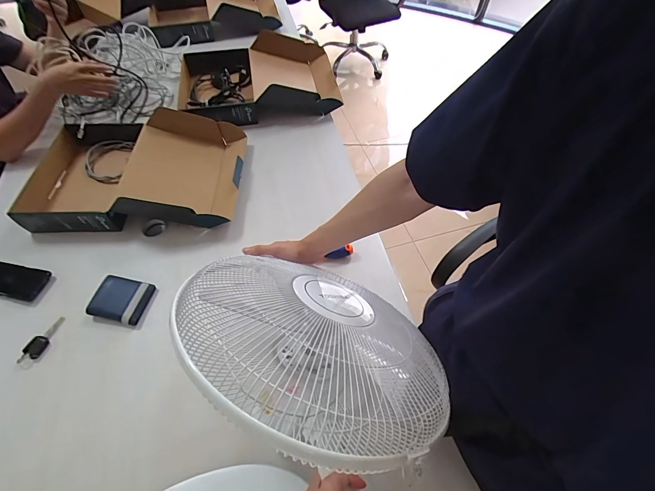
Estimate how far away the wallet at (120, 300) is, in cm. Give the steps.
Opposite edges: (95, 292), (147, 307)
True size ~ 11.9 cm
Size in pixels = sqrt((147 - 95)**2 + (307 - 292)**2) = 54 px
Focal length ~ 340 px
Distance from the camera = focal length * true size / size in pixels = 340 * 11.9 / 54 = 74.9 cm
